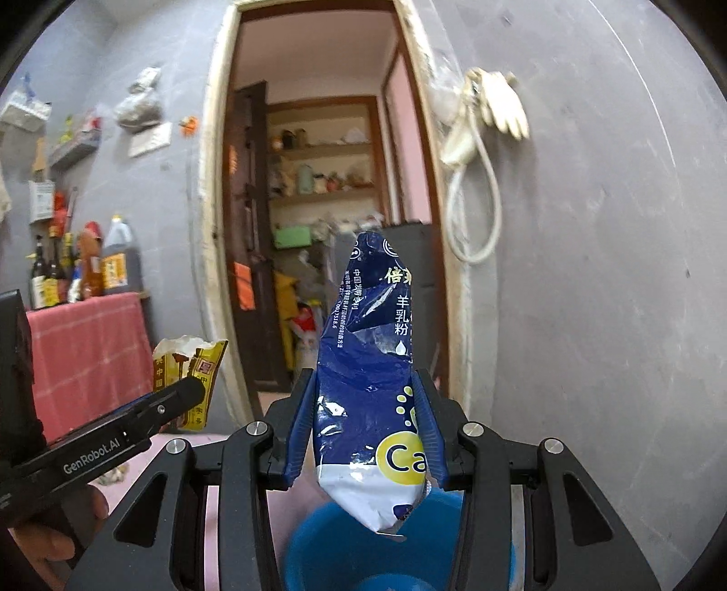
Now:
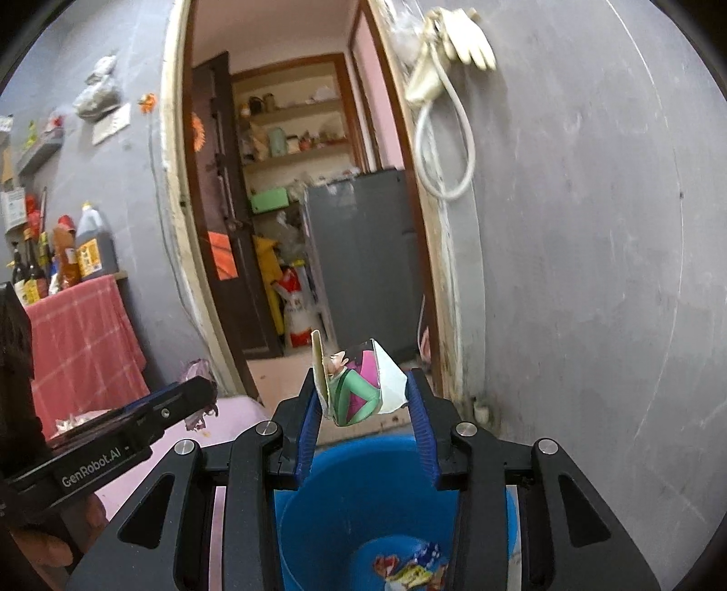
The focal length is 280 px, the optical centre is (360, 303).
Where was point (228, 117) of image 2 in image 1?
[261, 148]
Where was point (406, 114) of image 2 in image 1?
[438, 172]
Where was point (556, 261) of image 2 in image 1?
[568, 328]
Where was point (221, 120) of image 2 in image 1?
[254, 150]
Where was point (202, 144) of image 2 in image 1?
[233, 172]
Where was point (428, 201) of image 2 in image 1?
[452, 261]
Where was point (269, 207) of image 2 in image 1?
[292, 243]
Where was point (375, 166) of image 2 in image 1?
[398, 215]
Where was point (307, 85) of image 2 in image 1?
[339, 125]
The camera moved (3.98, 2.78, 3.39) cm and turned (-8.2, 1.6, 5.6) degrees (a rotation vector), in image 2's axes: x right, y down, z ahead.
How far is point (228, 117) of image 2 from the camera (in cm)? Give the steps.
Same point in image 1: (261, 148)
Lens distortion: too large to triangulate
Estimated depth: about 124.4 cm
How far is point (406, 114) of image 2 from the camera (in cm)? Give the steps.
Same point in image 1: (438, 172)
Lens distortion: too large to triangulate
Estimated depth: about 67.0 cm
